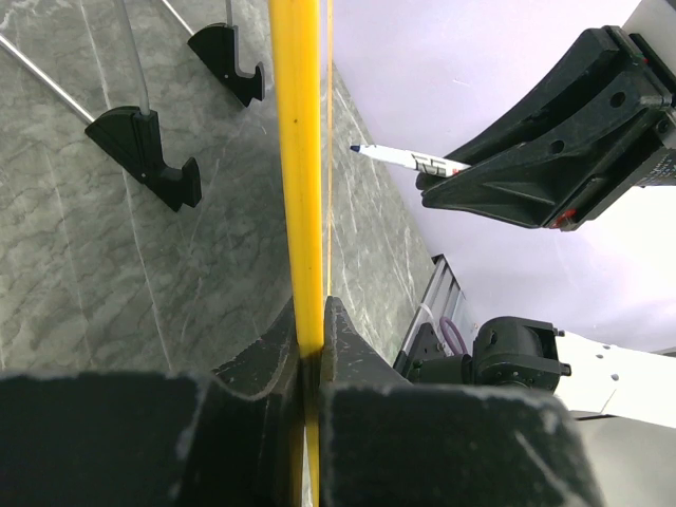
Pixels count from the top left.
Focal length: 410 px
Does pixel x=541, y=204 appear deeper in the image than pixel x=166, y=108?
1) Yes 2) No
2

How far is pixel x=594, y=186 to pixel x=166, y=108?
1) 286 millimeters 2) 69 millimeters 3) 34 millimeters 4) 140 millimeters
1

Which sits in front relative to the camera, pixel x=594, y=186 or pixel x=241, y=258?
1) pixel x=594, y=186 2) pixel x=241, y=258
1

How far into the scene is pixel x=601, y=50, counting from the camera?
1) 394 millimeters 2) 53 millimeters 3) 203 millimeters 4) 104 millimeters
3

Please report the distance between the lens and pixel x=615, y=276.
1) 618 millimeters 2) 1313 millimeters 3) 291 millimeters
1

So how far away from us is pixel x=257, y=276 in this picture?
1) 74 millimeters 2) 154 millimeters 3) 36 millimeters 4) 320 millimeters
4

